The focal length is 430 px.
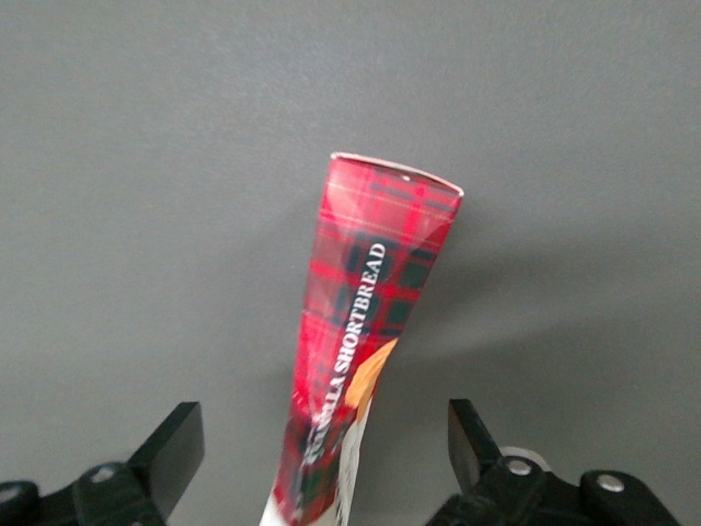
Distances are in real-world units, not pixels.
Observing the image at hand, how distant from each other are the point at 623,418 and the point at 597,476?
18.2 centimetres

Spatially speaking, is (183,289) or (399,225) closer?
(399,225)

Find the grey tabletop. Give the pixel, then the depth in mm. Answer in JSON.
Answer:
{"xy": [165, 166], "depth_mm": 229}

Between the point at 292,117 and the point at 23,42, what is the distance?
0.144m

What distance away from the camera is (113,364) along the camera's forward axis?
25.5 centimetres

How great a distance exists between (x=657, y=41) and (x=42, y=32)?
0.307m

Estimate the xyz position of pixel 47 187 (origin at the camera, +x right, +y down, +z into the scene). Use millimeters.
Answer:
(-170, -45, 235)

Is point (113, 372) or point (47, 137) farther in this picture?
point (113, 372)

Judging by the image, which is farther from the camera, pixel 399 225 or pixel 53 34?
pixel 53 34

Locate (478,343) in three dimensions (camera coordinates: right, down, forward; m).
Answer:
(0.070, 0.042, 0.240)

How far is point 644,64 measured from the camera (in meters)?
0.207

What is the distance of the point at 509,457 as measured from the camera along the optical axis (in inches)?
4.23

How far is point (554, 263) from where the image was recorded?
0.751 feet

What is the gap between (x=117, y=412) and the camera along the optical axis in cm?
26.1

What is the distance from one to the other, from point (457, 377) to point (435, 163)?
12.1cm

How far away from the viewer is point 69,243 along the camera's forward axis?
24.1 cm

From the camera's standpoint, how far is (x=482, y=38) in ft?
0.683

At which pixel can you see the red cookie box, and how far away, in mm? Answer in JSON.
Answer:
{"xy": [368, 328], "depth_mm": 126}

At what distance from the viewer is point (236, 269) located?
23.9 centimetres
